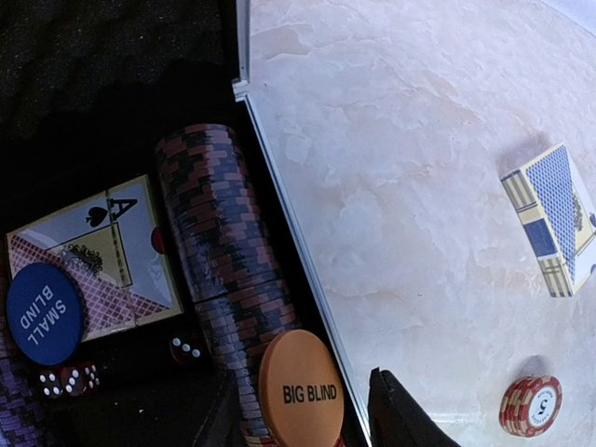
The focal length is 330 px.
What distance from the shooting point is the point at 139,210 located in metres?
0.134

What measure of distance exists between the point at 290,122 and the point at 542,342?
8.42 inches

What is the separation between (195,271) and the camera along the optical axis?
0.390 feet

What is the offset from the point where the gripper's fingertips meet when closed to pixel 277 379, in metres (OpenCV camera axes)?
(-0.008, -0.002, 0.001)

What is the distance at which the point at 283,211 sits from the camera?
134 millimetres

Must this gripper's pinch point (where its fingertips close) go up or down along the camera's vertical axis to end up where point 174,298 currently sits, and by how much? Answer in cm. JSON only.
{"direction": "up", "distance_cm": 2.0}

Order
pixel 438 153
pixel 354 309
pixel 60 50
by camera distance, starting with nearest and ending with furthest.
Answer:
pixel 60 50 < pixel 354 309 < pixel 438 153

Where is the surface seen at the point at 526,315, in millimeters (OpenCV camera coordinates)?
(144, 58, 169)

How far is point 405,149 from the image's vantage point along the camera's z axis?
0.183 meters

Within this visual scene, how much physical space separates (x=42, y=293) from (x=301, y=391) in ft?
0.400

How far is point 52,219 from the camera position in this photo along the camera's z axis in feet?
0.423

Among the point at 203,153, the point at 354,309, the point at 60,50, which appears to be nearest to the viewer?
the point at 60,50

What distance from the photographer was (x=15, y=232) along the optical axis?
126 mm

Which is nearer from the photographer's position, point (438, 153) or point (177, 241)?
point (177, 241)

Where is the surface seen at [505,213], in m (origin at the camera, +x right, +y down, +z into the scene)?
(0.131, -0.007, 0.181)

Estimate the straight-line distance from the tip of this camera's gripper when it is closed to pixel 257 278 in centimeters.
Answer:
4.2

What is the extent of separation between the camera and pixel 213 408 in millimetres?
72

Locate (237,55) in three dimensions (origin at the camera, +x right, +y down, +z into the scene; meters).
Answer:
(-0.024, -0.065, 0.115)

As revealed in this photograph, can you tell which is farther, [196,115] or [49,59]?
[196,115]

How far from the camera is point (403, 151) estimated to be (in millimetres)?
182

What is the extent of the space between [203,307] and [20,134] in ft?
0.398

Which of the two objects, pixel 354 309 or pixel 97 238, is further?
pixel 354 309

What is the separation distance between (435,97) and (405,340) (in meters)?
0.153

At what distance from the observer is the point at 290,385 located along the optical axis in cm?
9.9

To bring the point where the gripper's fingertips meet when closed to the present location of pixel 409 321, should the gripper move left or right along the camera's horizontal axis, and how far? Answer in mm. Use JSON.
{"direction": "right", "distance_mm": 57}

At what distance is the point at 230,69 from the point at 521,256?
0.199 metres

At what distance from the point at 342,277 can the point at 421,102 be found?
12.2 cm
